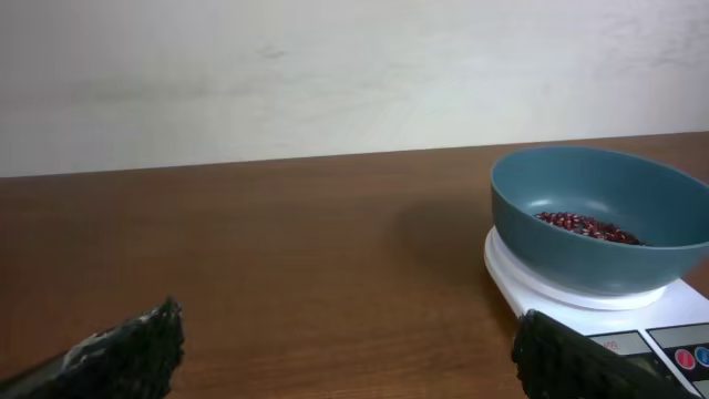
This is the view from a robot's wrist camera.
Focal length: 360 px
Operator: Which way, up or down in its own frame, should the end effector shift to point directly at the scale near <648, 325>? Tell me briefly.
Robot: Shift down.
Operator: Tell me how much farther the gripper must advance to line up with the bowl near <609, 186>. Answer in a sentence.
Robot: The along-axis distance from the fingertips to the bowl near <609, 186> works out to 25.1 centimeters.
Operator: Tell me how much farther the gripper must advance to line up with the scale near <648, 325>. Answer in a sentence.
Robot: The along-axis distance from the fingertips to the scale near <648, 325> works out to 13.1 centimeters.
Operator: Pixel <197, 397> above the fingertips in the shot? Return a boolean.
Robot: False.
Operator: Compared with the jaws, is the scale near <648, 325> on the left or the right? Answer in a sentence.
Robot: Compared with the jaws, the scale near <648, 325> is off to the right.
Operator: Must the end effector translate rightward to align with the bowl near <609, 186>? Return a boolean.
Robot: True
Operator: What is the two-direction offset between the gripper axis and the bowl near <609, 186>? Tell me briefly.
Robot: Go 25.1 centimeters to the right and 7.1 centimeters down.
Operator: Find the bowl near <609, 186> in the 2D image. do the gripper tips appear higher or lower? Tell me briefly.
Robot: In the 2D image, the gripper tips appear lower than the bowl near <609, 186>.
